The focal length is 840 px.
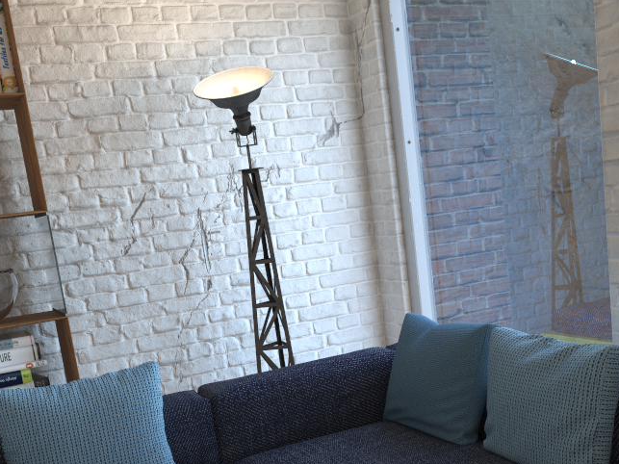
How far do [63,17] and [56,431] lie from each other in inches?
74.9

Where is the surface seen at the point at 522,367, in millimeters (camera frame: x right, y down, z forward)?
(617, 389, 2385)

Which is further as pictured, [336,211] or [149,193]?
[336,211]

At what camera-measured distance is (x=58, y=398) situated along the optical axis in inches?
101

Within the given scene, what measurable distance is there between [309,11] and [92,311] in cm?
173

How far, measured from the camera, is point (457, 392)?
2666 millimetres

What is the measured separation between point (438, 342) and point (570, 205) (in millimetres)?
749

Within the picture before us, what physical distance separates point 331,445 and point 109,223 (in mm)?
1534

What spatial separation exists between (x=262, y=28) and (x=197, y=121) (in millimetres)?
537

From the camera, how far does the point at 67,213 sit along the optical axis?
3.68 metres

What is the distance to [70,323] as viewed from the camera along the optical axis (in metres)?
3.67

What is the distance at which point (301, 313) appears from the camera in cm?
411

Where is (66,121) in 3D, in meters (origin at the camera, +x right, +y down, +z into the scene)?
(-1.01, -0.45, 3.69)

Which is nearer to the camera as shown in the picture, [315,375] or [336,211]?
[315,375]

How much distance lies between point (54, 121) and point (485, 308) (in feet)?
6.52

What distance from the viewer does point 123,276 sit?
377 centimetres

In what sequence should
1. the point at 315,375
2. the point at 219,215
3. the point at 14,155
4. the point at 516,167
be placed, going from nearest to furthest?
the point at 315,375, the point at 516,167, the point at 14,155, the point at 219,215

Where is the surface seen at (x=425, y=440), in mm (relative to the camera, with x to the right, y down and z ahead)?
(388, 691, 2723)

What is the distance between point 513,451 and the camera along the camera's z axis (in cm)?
237

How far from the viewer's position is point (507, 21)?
3.32m

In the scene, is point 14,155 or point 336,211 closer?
point 14,155

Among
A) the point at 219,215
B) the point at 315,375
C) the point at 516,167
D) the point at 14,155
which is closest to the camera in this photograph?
the point at 315,375

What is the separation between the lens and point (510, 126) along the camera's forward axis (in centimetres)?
336
